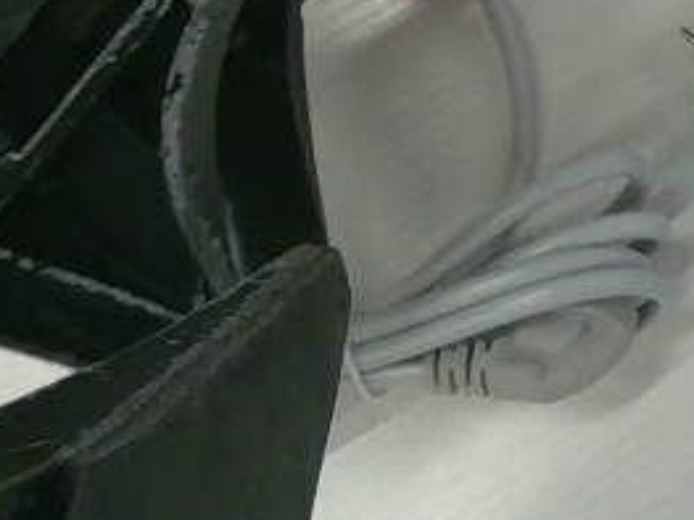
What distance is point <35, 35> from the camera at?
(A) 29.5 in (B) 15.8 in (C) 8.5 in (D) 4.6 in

C

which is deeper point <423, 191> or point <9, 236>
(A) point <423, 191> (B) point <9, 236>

A

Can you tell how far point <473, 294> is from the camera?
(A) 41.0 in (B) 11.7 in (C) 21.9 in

B

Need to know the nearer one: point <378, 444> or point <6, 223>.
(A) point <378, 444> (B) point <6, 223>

B

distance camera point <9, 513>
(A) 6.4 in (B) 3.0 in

B

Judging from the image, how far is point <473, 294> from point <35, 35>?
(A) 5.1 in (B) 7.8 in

A

